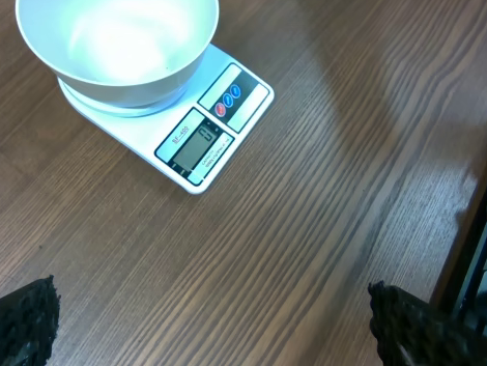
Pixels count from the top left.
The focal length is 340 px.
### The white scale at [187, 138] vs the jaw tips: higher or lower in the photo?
Higher

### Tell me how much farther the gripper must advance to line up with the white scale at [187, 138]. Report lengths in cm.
Roughly 25 cm

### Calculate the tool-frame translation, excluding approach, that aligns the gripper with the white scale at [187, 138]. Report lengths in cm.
3 cm to the left and 4 cm down

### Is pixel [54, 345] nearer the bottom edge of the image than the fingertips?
Yes

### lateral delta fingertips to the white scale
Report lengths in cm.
3 cm to the left

